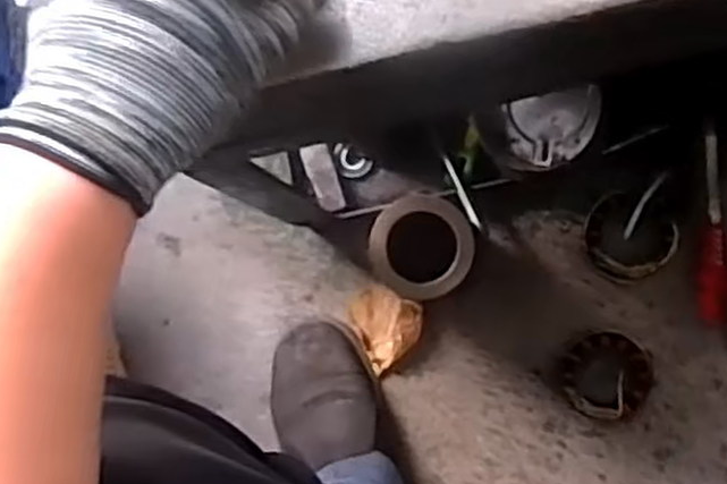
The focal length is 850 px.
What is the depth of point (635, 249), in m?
0.786
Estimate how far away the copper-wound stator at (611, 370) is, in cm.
80.9
